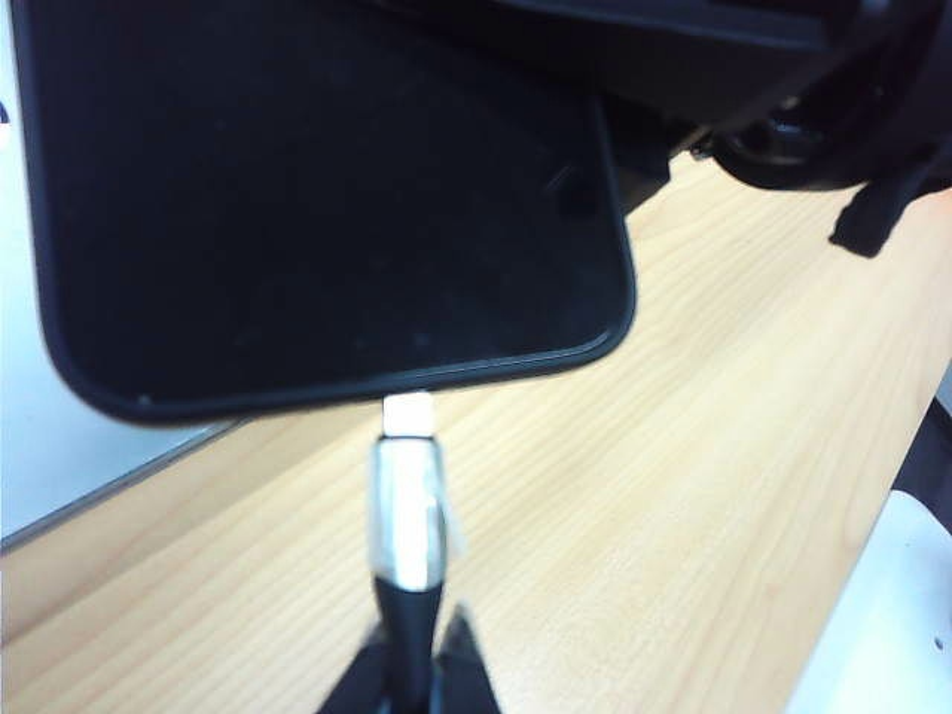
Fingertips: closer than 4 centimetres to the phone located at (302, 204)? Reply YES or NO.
NO
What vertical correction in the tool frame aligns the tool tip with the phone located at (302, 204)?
up by 5.4 centimetres
